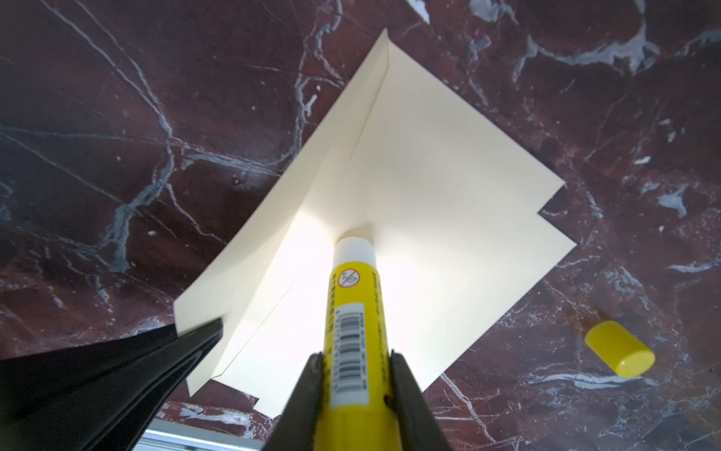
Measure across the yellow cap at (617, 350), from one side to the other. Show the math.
Actual span: about 2.5 cm
Edges: (606, 363), (633, 335)
Apparent span = sqrt((633 - 606)^2 + (363 - 335)^2) = 39 px
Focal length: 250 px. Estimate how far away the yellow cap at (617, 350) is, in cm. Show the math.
Distance = focal length * actual span / apparent span = 250 * 2.5 / 39 = 16.0 cm
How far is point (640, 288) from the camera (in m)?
0.175
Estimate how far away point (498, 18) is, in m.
0.104
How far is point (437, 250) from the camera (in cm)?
14.8
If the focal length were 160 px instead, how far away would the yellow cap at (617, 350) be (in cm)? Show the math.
Distance = focal length * actual span / apparent span = 160 * 2.5 / 39 = 10.3 cm
